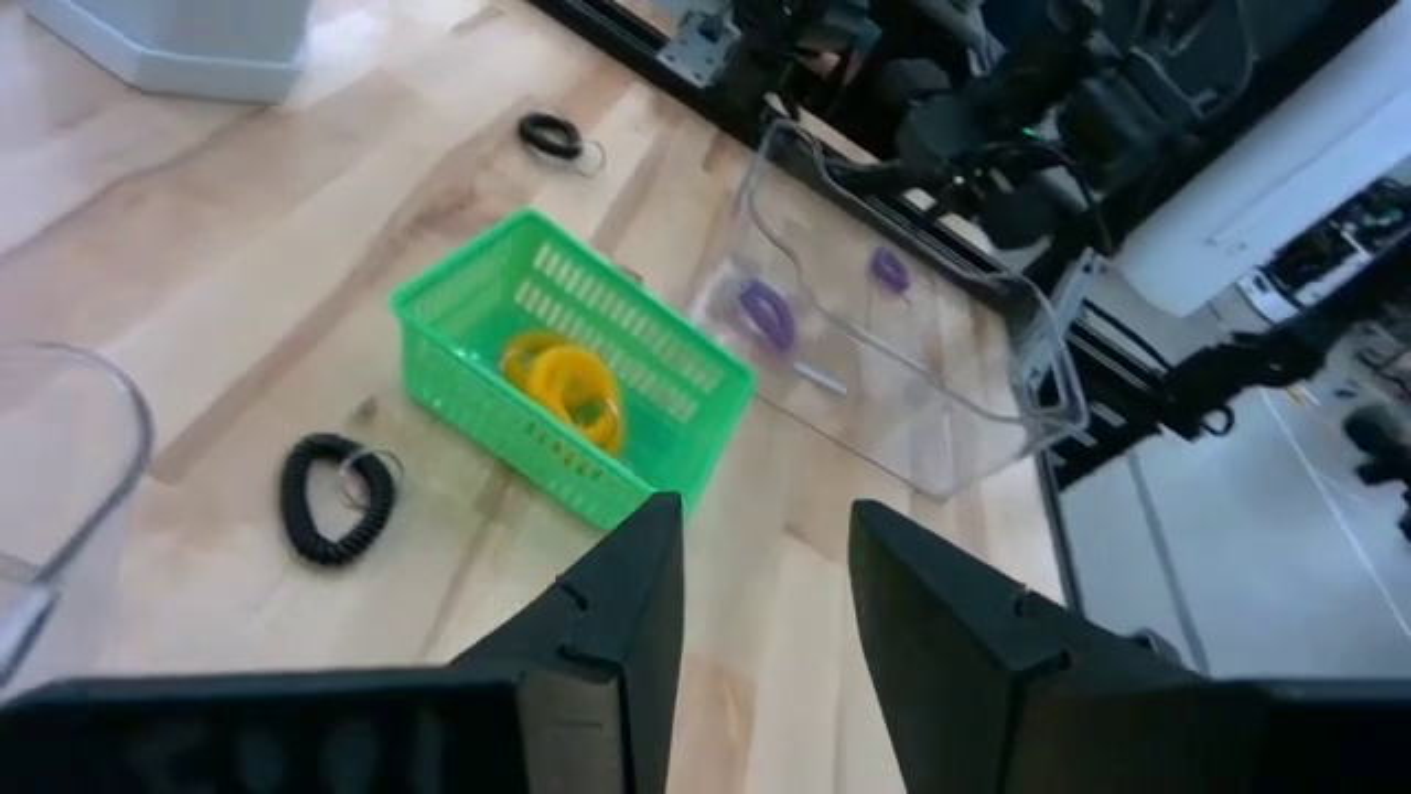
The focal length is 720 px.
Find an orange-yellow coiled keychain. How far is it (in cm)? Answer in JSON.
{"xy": [556, 371], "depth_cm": 36.3}
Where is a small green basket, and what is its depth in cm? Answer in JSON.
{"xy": [521, 283], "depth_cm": 39.9}
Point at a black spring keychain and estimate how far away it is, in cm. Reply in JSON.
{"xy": [552, 135], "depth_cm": 53.5}
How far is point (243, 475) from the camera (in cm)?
27.4
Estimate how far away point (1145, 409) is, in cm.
83.0
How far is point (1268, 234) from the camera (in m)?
3.71
